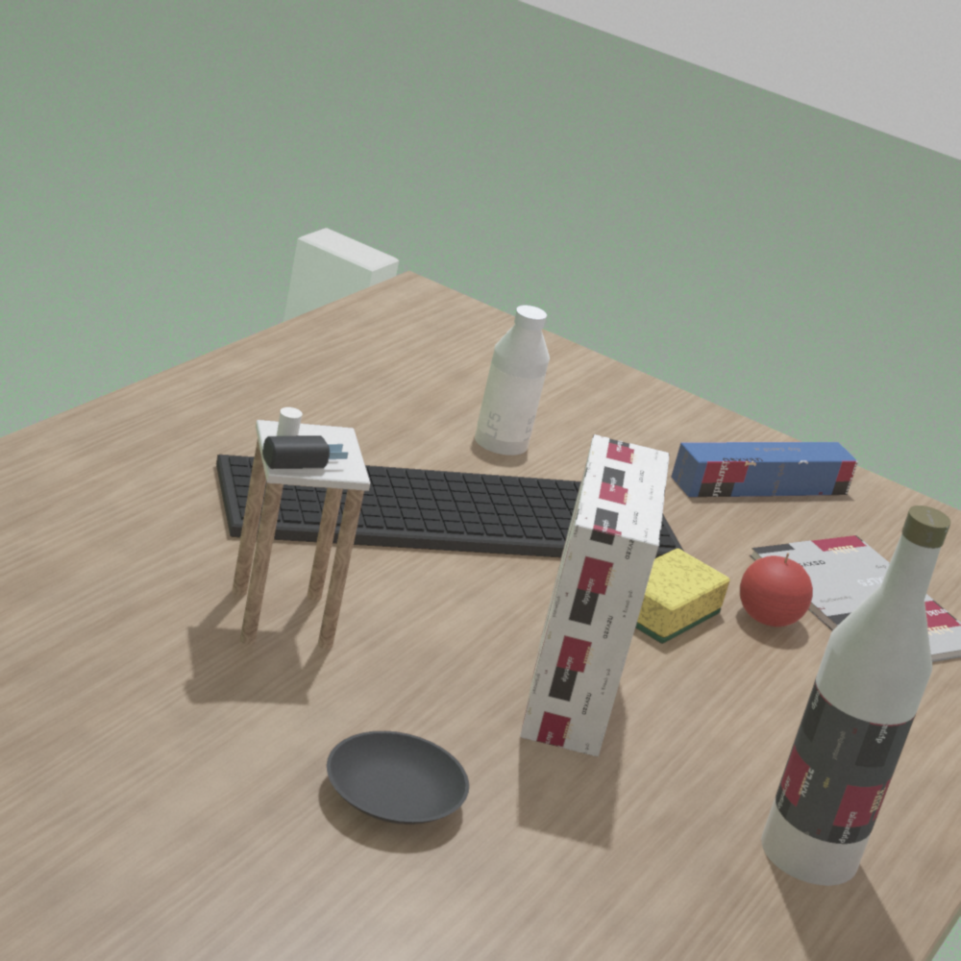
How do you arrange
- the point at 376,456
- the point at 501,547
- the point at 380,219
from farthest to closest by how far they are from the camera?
the point at 380,219 > the point at 376,456 > the point at 501,547

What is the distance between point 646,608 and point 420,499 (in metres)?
0.25

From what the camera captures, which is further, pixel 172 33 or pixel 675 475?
pixel 172 33

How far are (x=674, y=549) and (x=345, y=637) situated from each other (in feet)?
1.23

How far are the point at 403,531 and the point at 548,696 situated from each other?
298 mm

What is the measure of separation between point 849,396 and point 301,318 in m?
2.32

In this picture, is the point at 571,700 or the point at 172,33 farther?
the point at 172,33

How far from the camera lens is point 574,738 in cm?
153.6

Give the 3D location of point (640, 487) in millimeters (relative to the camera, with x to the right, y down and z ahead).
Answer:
(126, 6, 1526)

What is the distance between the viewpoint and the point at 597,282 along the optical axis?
4545 millimetres

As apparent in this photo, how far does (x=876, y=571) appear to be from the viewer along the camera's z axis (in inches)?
74.53

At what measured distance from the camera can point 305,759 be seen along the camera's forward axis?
1.46 m

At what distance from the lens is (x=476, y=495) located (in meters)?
1.85

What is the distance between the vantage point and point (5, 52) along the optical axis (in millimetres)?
5128

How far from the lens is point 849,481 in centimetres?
204.0

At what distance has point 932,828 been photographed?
154.9 centimetres

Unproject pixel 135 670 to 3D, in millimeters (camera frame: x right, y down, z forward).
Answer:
(-269, 148, 1518)

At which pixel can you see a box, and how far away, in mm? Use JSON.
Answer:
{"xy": [763, 469], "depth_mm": 1988}
